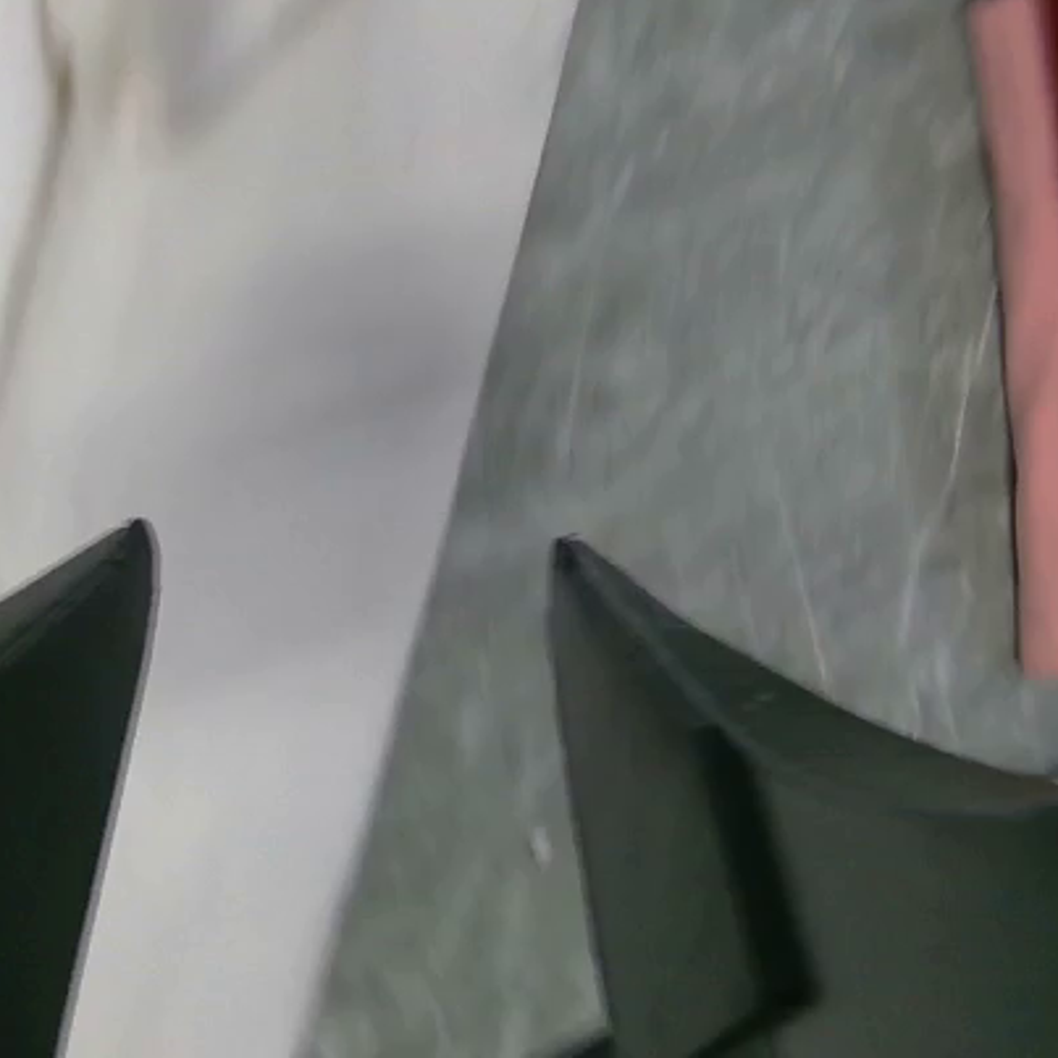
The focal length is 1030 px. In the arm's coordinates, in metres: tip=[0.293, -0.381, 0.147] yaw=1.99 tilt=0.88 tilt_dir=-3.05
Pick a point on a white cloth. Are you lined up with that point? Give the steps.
White cloth: pixel (297, 6)
Where the gripper would land if lowered vertically: (194, 472)
Error right in the picture ≈ 0.024 m
Error up in the picture ≈ 0.120 m
Picture right, in the arm's axes = (cos(yaw), sin(yaw)) = (cos(1.99), sin(1.99)) = (-0.407, 0.913)
Picture up, in the arm's axes = (-sin(yaw), cos(yaw)) = (-0.913, -0.407)
Move = error right × picture right + error up × picture up = 0.024 × (-0.407, 0.913) + 0.120 × (-0.913, -0.407) = (-0.119, -0.027) m
New position = tip + move = (0.293, -0.381) + (-0.119, -0.027) = (0.174, -0.408) m
Length of the move = √((-0.119)² + (-0.027)²) = 0.122 m
Lined up (within 0.02 m)? 0.122 ≥ 0.02, so no
